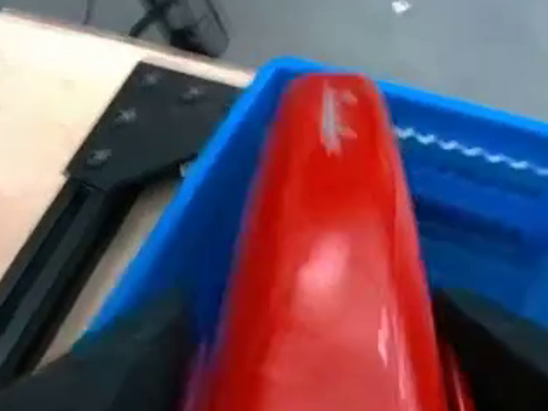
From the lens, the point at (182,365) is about 92 mm away.
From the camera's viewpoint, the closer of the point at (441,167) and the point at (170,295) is the point at (170,295).
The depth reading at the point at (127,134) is 225 mm.
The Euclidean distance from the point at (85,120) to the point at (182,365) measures 198 mm.
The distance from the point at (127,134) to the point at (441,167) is 123 mm.
